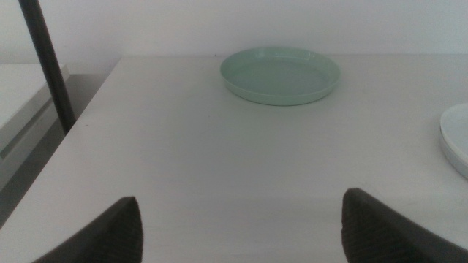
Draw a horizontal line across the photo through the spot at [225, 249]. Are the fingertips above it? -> yes
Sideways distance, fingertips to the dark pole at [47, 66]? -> 22.3 cm left
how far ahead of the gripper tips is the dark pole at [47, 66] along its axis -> 29.8 cm
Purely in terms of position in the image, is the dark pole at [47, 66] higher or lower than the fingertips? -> higher
